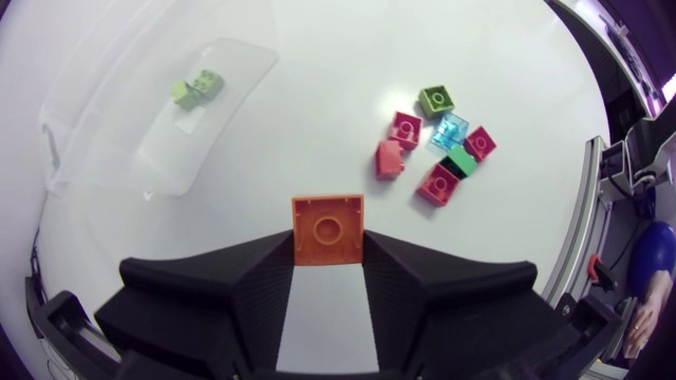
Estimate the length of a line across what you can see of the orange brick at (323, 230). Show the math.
Actual span ≈ 3.1 cm
Edge pixels: (292, 231), (363, 229)
Apparent span = √((363 - 292)² + (231 - 229)²) = 71 px
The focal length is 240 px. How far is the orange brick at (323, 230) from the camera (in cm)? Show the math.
Depth = focal length × actual span / apparent span = 240 × 3.1 / 71 = 10.5 cm
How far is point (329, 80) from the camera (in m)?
0.278
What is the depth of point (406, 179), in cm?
24.1
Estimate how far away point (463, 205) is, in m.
0.230
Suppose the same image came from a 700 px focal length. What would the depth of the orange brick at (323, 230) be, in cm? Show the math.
Depth = focal length × actual span / apparent span = 700 × 3.1 / 71 = 30.6 cm
